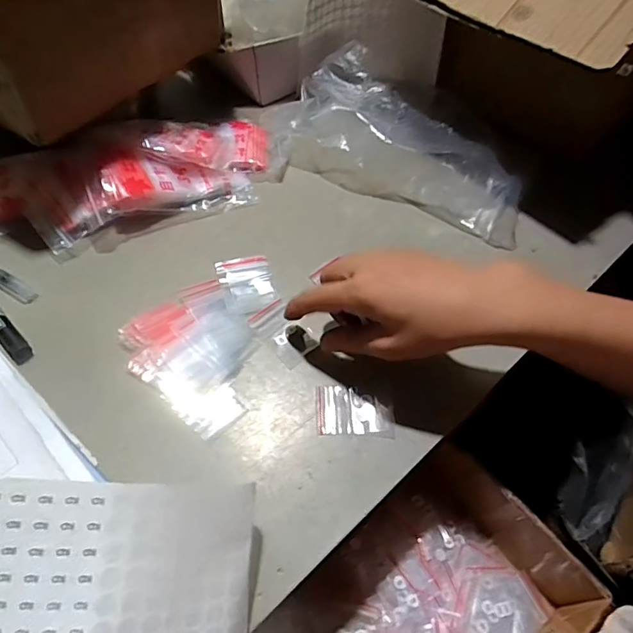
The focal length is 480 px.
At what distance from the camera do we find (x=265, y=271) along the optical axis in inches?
17.58

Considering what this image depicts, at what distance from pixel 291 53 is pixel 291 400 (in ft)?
1.307

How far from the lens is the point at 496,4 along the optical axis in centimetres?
42.6

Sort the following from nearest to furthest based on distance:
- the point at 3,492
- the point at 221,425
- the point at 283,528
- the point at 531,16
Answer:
the point at 3,492 → the point at 283,528 → the point at 221,425 → the point at 531,16

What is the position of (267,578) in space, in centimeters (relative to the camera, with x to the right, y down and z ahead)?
(-3.2, 17.0, 31.2)

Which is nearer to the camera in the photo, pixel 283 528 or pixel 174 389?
pixel 283 528

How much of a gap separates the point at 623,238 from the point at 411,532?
1.186 ft

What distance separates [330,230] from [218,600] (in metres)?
0.337

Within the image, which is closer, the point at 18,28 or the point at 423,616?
the point at 18,28

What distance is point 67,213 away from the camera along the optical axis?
45.3 centimetres

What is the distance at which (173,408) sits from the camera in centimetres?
36.8

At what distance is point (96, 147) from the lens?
0.473m

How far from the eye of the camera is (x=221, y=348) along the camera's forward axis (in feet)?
1.295

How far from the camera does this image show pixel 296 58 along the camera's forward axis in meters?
0.549

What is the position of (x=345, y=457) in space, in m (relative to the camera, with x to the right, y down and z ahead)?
(0.021, 0.104, 0.356)

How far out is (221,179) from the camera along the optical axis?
497 mm

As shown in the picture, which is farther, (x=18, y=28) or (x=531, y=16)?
(x=531, y=16)

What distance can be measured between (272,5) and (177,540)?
55.2 centimetres

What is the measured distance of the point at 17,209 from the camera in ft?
1.472

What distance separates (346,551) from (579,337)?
0.870ft

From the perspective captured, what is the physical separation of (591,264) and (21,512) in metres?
0.498

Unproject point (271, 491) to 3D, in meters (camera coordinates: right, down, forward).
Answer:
(-0.031, 0.124, 0.340)

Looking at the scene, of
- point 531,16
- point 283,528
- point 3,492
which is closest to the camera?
point 3,492
